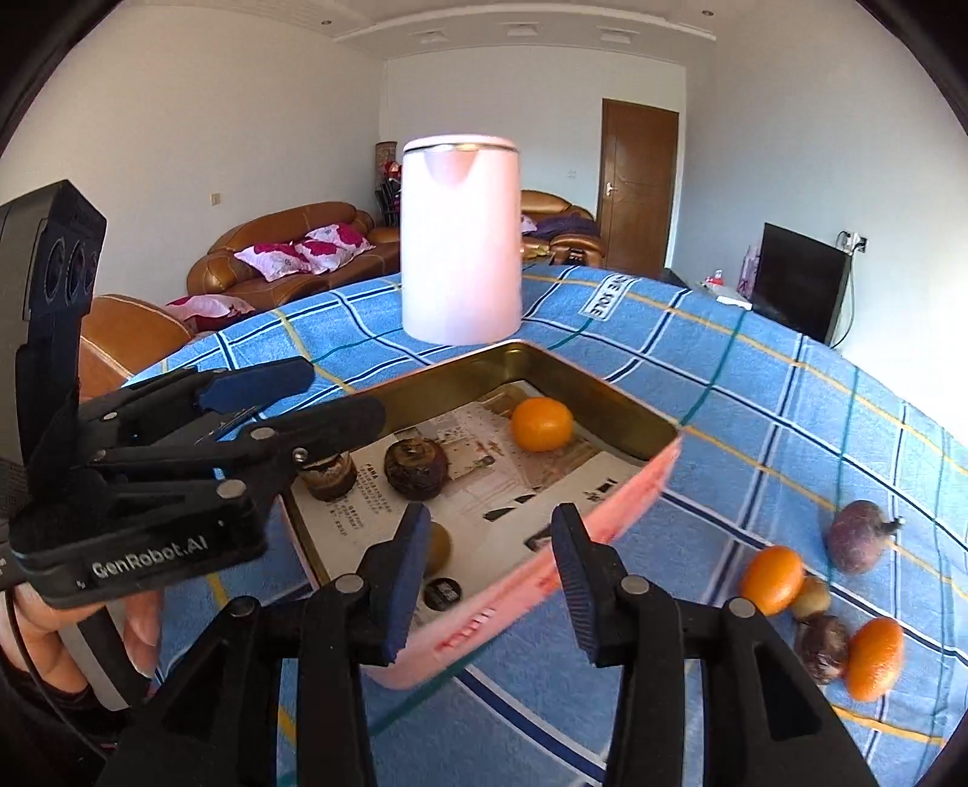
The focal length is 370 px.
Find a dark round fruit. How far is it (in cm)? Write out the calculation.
Pixel: (418, 470)
Opposite edges: (407, 438), (427, 500)
Apparent size = sqrt((427 - 407)^2 + (500 - 438)^2) = 65 px
Physical size: about 3.8 cm
Depth = focal length * physical size / apparent size = 370 * 3.8 / 65 = 21.6 cm
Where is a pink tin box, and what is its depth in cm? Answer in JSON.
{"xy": [605, 515], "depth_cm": 15.4}
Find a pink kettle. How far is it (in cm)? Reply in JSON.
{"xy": [460, 240], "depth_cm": 32.5}
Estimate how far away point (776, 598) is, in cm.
12.6
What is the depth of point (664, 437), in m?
0.202
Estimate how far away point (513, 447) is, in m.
0.249
